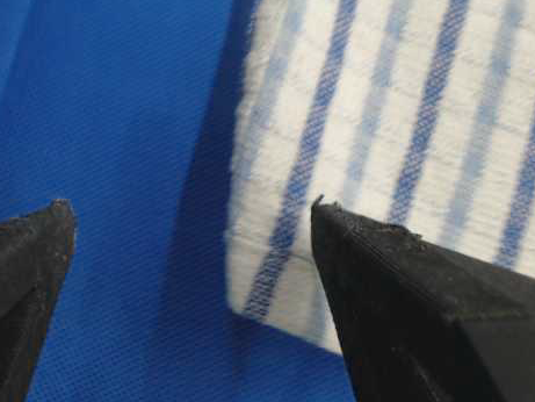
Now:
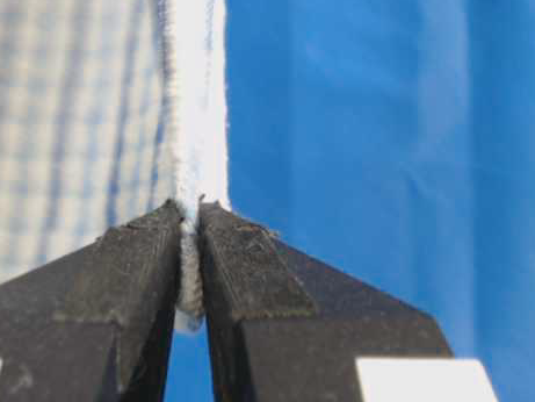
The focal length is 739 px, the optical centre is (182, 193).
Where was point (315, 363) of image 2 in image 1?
on the gripper
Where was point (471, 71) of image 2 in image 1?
out of view
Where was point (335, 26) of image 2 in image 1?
out of view
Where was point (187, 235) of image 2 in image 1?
moved
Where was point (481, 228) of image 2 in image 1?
out of view
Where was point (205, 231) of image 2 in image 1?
on the gripper
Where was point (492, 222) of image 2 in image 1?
out of view
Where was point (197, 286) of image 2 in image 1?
moved
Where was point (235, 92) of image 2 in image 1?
out of view
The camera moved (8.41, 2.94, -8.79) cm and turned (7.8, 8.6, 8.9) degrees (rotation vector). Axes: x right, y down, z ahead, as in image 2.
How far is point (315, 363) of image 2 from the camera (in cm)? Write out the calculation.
Same point in image 1: it moves with the camera, so can't triangulate
Estimated depth ≈ 7.6 cm
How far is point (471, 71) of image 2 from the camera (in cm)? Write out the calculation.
Same point in image 1: out of view, so can't triangulate
Estimated depth ≈ 25.7 cm
